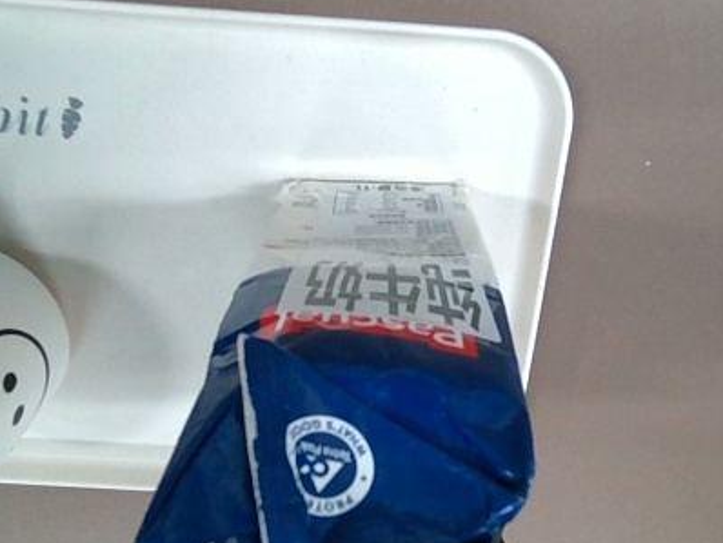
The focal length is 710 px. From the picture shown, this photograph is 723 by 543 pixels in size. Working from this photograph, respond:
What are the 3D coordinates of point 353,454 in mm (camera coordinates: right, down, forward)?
(-1, 31, 116)

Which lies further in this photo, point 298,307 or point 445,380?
point 298,307

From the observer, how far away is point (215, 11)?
0.26m

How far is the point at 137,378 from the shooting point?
1.078 feet

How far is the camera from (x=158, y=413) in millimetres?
336

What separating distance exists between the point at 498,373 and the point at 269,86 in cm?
17.9

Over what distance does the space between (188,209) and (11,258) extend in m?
0.08

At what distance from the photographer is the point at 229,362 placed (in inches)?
5.16

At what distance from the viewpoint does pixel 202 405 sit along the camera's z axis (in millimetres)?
125

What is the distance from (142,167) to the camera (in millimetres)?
288

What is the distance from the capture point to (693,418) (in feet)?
1.09

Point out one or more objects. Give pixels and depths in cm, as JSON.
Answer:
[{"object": "milk", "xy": [360, 436], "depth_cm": 11.8}]

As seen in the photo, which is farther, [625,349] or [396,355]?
[625,349]

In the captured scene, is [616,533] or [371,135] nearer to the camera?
[371,135]

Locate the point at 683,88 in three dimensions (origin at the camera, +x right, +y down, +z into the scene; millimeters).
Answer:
(127, -73, 271)

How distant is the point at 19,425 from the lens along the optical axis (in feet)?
0.89

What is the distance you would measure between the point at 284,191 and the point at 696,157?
0.555 feet

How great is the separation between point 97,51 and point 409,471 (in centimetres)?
22.1
